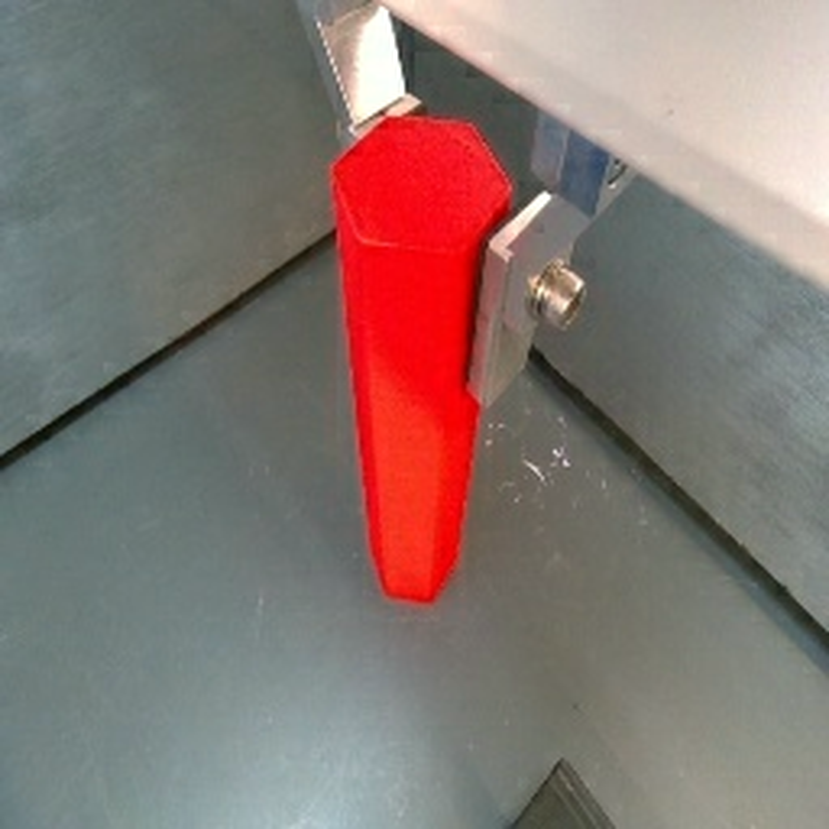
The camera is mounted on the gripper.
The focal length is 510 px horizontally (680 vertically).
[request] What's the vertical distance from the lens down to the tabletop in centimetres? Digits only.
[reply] 21.7
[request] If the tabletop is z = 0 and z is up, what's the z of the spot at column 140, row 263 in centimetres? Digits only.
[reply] 3.4
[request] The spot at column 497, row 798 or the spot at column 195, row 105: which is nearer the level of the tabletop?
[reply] spot at column 497, row 798
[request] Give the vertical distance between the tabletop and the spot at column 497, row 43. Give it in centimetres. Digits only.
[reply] 18.0
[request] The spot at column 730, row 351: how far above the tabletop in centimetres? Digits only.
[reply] 4.6
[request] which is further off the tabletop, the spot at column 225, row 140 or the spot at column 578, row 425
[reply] spot at column 225, row 140
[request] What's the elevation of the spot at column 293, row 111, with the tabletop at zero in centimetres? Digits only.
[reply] 5.3
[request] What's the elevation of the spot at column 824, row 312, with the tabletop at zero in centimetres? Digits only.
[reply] 6.6
